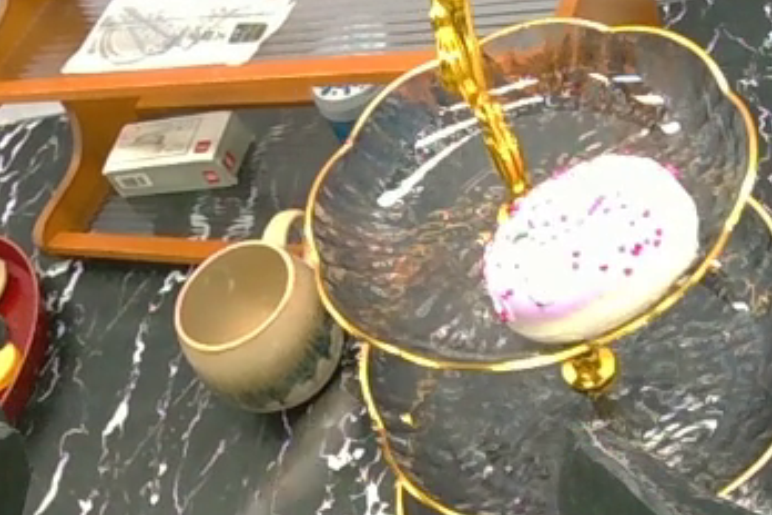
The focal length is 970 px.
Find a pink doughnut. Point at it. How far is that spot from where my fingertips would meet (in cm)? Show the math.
Where the fingertips would meet: pixel (283, 446), depth: about 14.9 cm
Pink doughnut: pixel (591, 249), depth: about 28.6 cm
Forward = object depth - fingertip depth = 28.6 - 14.9 = 13.7 cm
Right of the fingertips: about 8.4 cm
Down from the fingertips: about -4.2 cm
Straight-line distance = sqrt(forward^2 + right^2 + down^2) = sqrt(13.7^2 + 8.4^2 + (-4.2)^2) = 16.6 cm
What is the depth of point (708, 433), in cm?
38.0
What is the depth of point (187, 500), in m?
0.635
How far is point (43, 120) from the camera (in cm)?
99.1
